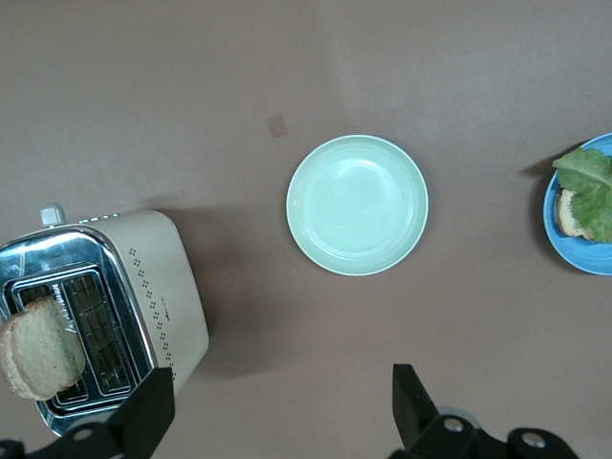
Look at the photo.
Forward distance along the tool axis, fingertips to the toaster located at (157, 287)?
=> 0.28 m.
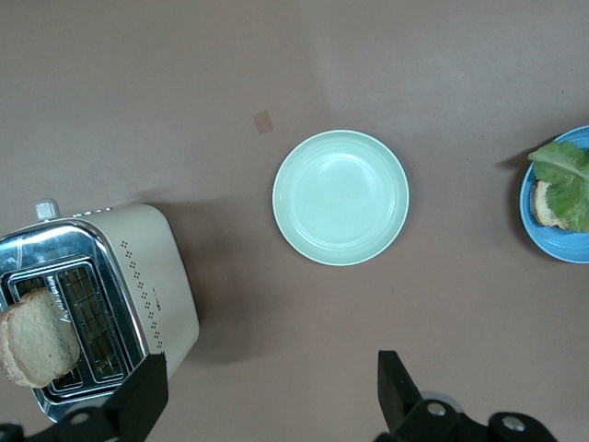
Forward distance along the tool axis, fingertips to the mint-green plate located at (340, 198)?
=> 0.38 m.
